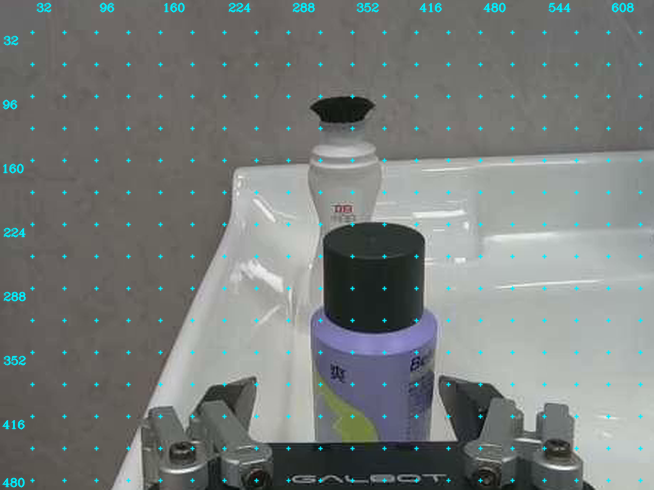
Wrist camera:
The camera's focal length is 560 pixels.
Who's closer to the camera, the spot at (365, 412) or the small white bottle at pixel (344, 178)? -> the spot at (365, 412)
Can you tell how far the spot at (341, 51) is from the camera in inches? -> ~19.3 in
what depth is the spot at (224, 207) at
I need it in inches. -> ~21.2 in
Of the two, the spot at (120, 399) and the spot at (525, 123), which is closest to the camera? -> the spot at (525, 123)
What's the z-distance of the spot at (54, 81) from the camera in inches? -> ~19.5 in
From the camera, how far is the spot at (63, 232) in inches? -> ~21.5 in
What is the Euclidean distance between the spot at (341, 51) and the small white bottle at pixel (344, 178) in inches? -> ~8.5 in
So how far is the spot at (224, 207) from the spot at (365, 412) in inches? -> ~15.0 in
